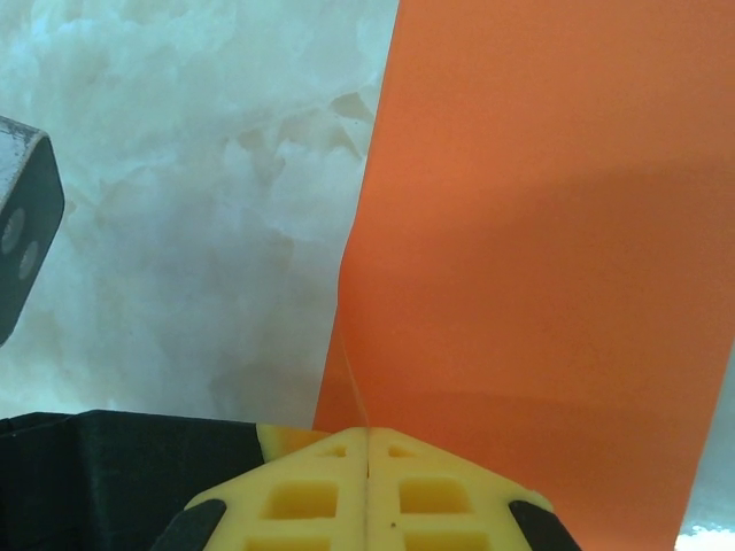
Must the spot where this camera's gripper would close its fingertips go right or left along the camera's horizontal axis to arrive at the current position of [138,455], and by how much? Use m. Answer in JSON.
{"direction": "left", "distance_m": 0.042}

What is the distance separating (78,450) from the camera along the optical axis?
79mm

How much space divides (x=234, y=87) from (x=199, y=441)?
11.6 centimetres

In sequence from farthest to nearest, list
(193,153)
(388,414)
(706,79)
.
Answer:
(193,153)
(388,414)
(706,79)

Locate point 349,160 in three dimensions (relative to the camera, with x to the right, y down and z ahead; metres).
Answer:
(-0.005, -0.036, 0.134)

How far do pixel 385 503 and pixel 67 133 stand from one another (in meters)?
0.197

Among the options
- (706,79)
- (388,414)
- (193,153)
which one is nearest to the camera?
(706,79)

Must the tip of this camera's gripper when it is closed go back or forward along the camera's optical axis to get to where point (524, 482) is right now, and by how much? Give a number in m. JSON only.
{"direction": "forward", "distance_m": 0.018}

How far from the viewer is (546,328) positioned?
11.0 cm

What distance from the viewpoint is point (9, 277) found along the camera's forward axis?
0.320 feet

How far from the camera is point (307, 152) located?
0.140 metres

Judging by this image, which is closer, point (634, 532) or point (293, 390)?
point (634, 532)

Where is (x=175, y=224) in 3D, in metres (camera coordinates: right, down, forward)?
(-0.069, -0.020, 0.161)

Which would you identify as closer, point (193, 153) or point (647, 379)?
point (647, 379)

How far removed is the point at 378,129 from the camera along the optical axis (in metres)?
0.130

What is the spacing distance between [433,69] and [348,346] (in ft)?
0.265

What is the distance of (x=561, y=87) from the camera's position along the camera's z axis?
10.9 cm

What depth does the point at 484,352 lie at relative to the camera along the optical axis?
116mm

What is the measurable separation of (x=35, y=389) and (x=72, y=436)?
5.77 inches

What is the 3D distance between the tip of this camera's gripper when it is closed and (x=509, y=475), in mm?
42

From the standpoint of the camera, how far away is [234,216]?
0.151 metres

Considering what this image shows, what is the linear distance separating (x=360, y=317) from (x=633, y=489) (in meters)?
0.079

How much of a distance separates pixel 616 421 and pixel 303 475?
0.076 metres

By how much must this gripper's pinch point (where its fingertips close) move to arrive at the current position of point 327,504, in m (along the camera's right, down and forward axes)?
(-0.007, 0.000, -0.022)

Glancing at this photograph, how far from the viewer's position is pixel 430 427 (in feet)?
0.398

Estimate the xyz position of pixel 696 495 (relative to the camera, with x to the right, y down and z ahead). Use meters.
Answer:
(0.073, 0.048, 0.100)
